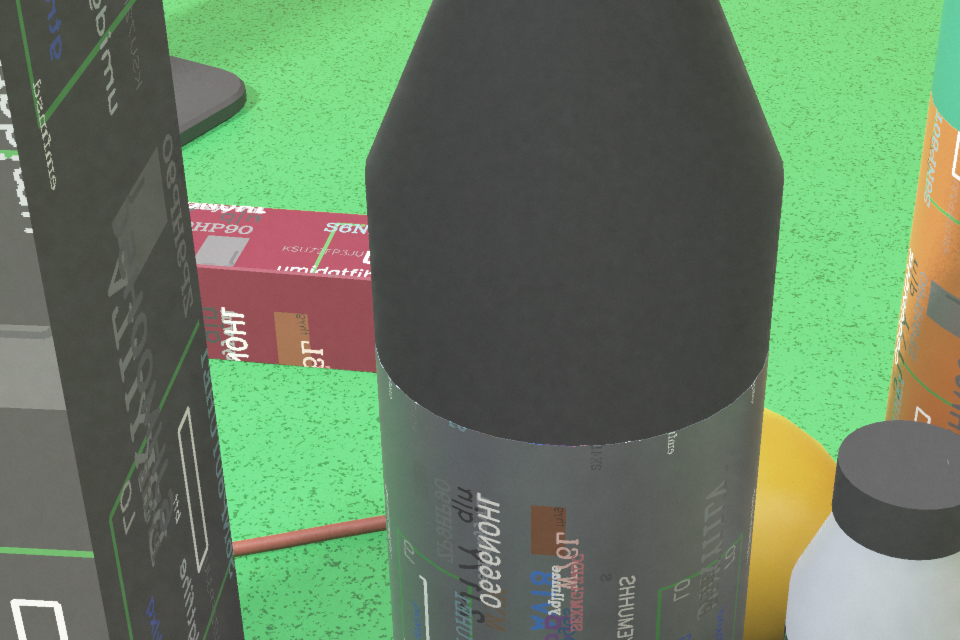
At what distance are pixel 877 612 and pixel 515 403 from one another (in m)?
0.10

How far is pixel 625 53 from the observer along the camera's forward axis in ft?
0.86

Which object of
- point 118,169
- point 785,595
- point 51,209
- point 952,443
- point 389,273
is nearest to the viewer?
point 51,209

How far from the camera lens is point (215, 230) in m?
0.58

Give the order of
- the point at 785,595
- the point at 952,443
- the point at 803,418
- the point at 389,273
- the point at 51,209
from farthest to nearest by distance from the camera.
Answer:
the point at 803,418 > the point at 785,595 > the point at 952,443 > the point at 389,273 > the point at 51,209

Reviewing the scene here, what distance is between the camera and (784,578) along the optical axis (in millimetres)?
400

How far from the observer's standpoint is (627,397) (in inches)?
11.11

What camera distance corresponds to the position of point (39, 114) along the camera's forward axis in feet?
0.60

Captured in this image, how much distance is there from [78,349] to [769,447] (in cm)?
24.9

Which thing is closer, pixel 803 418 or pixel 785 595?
pixel 785 595

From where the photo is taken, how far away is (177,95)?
74.8 centimetres

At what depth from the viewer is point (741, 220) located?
0.28 m

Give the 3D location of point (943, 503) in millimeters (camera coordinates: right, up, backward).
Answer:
(91, -36, -325)

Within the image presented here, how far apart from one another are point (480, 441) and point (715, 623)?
0.07 m

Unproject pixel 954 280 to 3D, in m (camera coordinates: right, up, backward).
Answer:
(0.116, 0.010, -0.403)

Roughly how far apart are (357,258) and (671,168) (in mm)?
305

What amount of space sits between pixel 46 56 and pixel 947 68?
260 millimetres

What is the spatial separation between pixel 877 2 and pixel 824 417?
377 millimetres

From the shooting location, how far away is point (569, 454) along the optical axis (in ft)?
0.94

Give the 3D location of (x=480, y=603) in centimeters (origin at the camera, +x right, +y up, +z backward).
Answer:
(0.0, -5.4, -31.2)

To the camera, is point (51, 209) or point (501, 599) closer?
point (51, 209)

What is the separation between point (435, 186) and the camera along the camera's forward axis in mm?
275

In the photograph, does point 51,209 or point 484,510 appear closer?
point 51,209
